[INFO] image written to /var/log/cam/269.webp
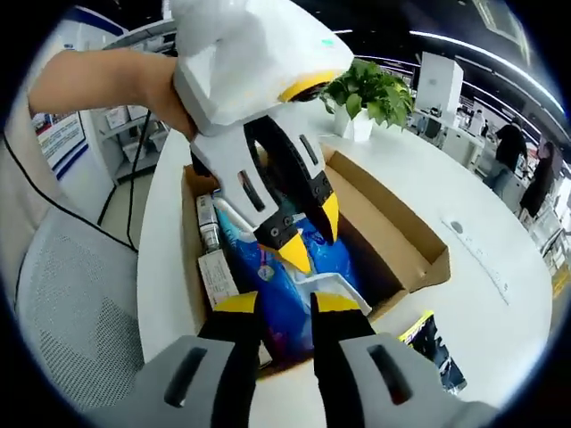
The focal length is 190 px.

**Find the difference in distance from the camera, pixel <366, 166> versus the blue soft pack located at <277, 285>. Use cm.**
31.4 centimeters.

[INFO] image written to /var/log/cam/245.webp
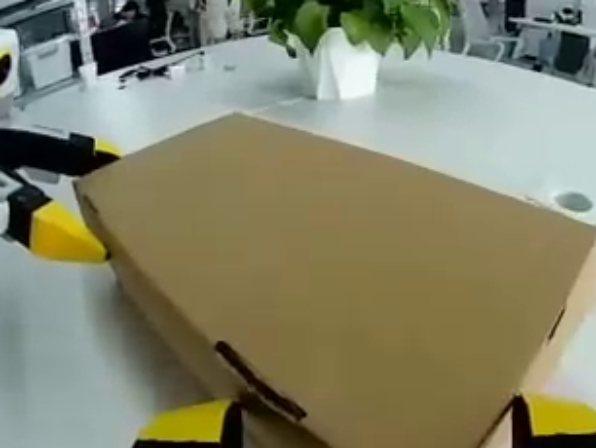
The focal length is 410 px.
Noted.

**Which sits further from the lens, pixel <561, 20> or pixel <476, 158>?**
Pixel <561, 20>.

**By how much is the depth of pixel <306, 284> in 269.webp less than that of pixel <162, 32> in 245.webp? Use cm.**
496.6 centimeters.

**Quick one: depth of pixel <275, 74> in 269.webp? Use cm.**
5.1 centimeters.

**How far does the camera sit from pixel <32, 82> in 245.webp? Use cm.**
188.3 centimeters.

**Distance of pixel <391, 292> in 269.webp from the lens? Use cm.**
13.5 centimeters.

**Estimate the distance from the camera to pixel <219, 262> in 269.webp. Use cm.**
16.7 centimeters.

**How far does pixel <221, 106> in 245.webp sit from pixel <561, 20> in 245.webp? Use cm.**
348.9 centimeters.

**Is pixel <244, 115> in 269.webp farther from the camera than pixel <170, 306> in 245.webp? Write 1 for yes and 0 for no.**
0

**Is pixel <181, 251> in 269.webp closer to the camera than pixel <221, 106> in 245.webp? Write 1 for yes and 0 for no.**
1

